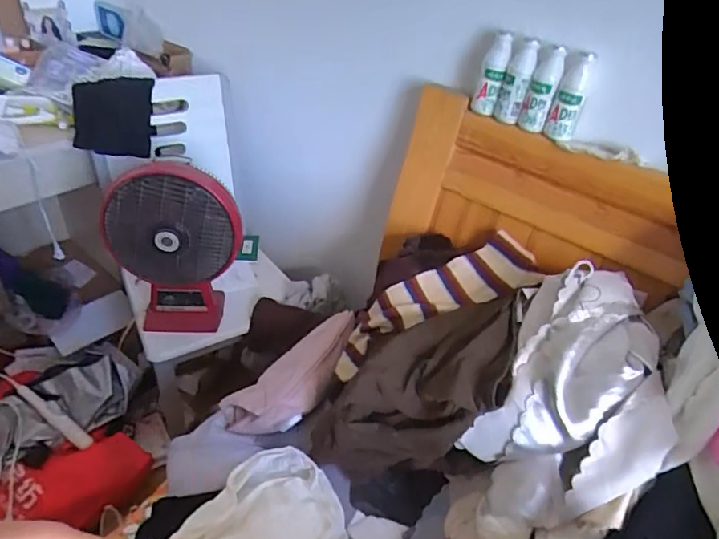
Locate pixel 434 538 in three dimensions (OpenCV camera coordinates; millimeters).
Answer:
(109, 392, 749)

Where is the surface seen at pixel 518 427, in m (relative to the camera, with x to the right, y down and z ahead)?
(0.222, 0.219, 0.716)

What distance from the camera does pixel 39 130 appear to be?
1.333 m

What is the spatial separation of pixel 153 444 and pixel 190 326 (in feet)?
1.196

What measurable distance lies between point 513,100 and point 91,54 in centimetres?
128.0

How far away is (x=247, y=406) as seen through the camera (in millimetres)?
905

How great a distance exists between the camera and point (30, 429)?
1.254 m

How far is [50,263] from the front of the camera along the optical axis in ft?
5.323

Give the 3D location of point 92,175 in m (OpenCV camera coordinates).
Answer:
(-0.709, -0.251, 1.368)

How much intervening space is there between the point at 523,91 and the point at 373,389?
1.879 ft

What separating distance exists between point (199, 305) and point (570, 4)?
3.310 ft

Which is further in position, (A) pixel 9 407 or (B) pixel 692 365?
(A) pixel 9 407

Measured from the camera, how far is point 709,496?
59.9 centimetres

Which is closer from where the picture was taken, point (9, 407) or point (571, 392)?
point (571, 392)

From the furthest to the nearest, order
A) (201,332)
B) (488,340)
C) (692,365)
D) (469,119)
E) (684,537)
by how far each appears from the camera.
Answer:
(201,332), (469,119), (488,340), (692,365), (684,537)

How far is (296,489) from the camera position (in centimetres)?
83.4

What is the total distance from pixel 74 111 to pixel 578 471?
141.5 cm

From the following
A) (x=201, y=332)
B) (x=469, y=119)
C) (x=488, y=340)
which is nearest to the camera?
(x=488, y=340)

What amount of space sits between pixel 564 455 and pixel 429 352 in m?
0.242

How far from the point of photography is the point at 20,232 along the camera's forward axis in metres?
1.551

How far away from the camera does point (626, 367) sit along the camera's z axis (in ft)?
2.282

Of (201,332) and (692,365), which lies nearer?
(692,365)

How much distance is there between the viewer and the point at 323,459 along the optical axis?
33.13 inches
